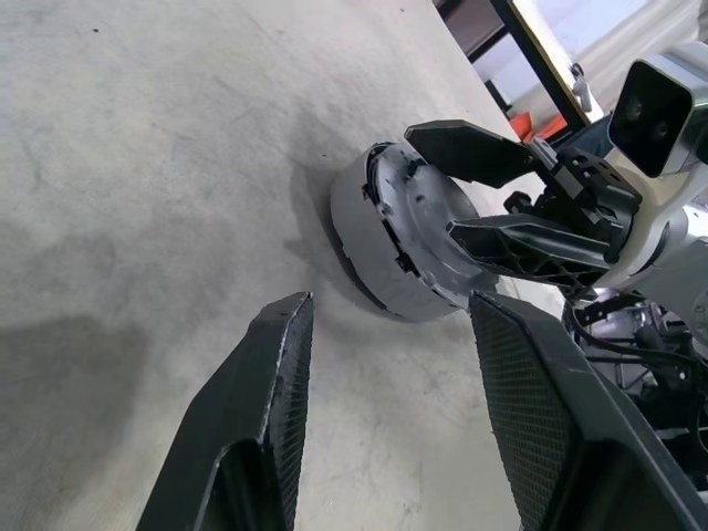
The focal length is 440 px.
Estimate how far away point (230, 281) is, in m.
0.135
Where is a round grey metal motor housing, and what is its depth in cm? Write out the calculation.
Location: (394, 205)
Opposite edges: (361, 155), (458, 308)
Apparent size = √((458 − 361)² + (308 − 155)²) = 181 px
Physical size ≈ 8.0 cm
Distance = focal length × physical size ÷ apparent size = 440 × 8.0 ÷ 181 = 19.4 cm
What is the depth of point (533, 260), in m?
0.175
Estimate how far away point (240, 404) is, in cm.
6.6
